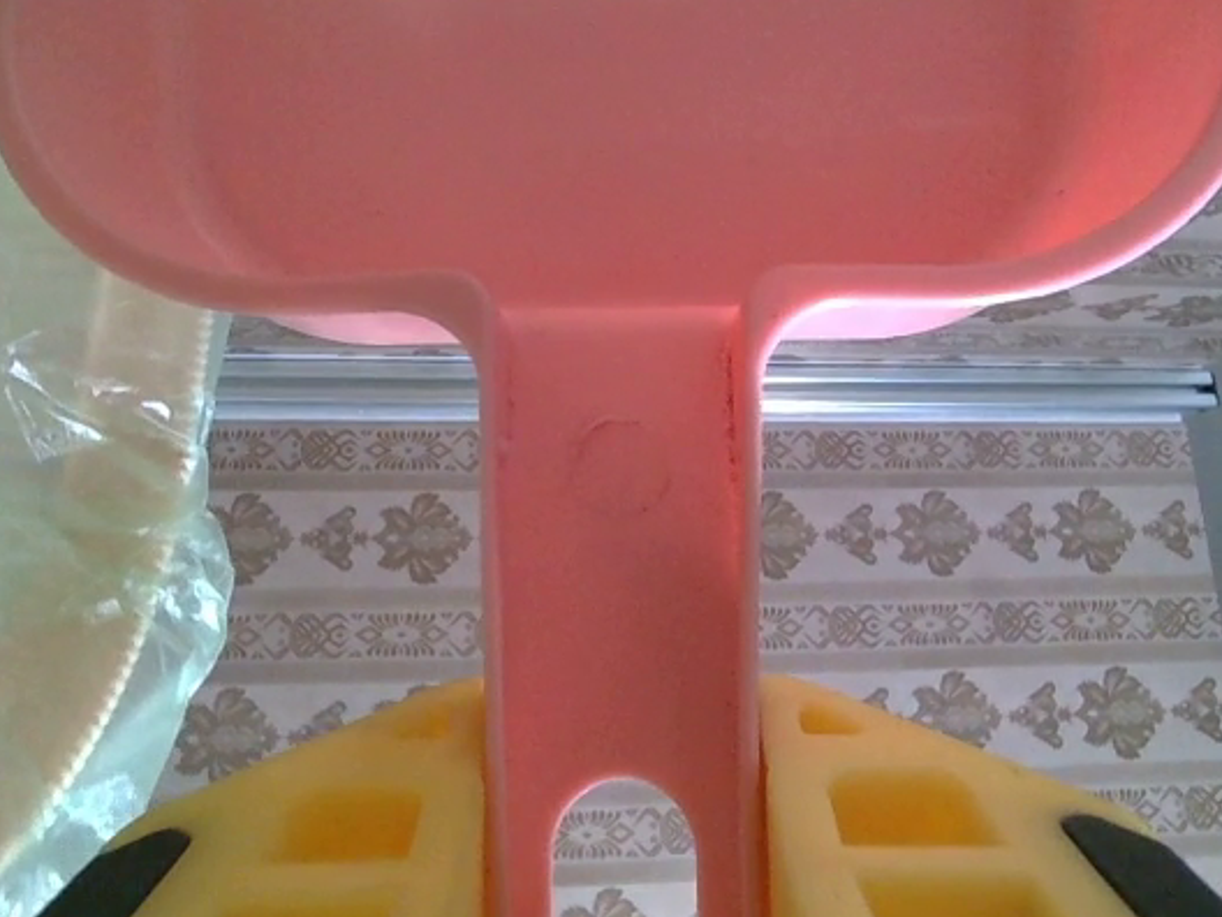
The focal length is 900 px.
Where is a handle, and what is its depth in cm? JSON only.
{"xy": [621, 413], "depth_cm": 8.4}
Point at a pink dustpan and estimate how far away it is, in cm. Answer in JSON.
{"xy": [609, 103], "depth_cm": 11.9}
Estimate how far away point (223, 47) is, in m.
0.12
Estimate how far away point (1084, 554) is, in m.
0.73
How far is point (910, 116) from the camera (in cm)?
11.8
